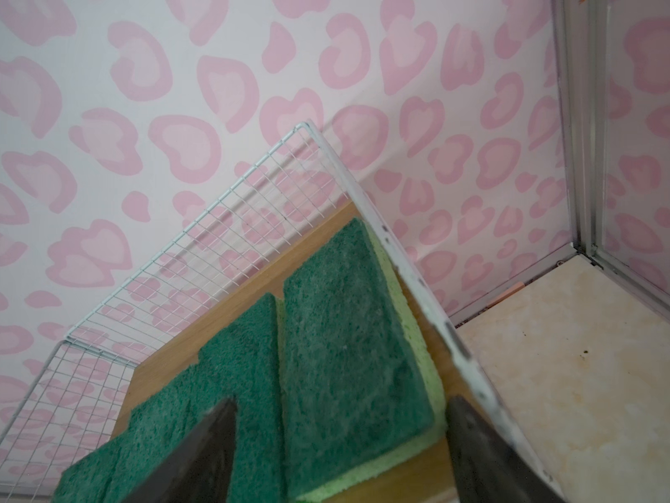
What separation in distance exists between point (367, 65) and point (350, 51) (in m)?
0.023

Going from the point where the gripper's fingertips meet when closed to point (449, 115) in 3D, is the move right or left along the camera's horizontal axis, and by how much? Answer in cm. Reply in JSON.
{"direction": "right", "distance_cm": 14.1}

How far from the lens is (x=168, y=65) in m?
0.272

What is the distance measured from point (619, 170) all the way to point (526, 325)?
25.2 centimetres

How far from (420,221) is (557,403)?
31.5 cm

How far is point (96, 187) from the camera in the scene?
32.1cm

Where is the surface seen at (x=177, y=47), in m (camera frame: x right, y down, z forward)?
(-0.146, -0.178, 0.266)

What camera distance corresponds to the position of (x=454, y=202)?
16.56 inches

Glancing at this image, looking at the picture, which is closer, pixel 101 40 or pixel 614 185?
pixel 101 40

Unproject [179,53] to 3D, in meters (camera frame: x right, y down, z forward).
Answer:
(-0.146, -0.174, 0.269)

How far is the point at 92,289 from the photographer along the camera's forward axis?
1.283 feet

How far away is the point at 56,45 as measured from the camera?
0.252 m

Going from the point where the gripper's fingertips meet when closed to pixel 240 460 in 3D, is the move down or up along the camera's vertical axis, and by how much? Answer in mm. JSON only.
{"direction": "down", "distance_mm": 40}

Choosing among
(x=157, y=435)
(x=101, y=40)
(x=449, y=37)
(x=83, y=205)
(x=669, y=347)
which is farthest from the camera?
(x=669, y=347)

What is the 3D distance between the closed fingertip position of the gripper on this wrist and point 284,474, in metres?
0.048

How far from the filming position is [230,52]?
0.901 ft

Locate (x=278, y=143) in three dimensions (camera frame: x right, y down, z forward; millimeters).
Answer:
(-60, -107, 300)

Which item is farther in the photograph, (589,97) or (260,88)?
(589,97)

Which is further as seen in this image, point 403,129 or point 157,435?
point 403,129

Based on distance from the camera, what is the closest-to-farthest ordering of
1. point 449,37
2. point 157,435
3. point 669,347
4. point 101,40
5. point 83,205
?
point 157,435
point 101,40
point 449,37
point 83,205
point 669,347

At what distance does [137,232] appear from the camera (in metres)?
0.358

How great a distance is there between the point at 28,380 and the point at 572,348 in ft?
2.805

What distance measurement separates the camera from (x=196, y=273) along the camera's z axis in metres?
0.407

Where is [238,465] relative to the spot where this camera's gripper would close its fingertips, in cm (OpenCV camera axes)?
(-4.5, 4.2, 3.7)

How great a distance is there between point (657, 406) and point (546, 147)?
34.2cm

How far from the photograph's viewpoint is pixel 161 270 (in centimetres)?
39.4

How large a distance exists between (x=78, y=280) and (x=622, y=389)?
2.433 ft
